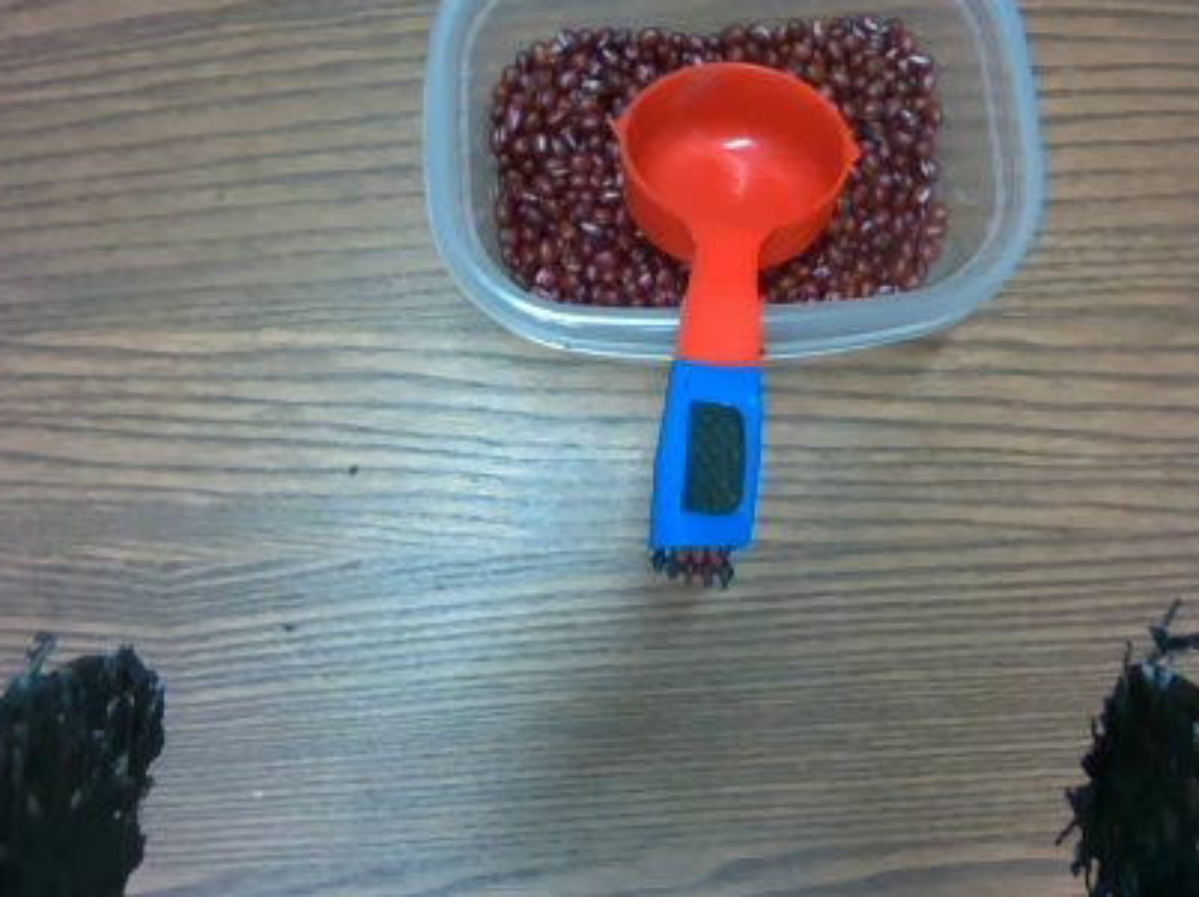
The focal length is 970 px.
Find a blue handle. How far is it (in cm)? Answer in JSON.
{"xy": [708, 436], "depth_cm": 21.6}
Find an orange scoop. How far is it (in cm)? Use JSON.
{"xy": [741, 153], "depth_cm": 29.5}
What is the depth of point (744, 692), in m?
0.296
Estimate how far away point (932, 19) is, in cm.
27.6
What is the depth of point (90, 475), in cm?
30.1
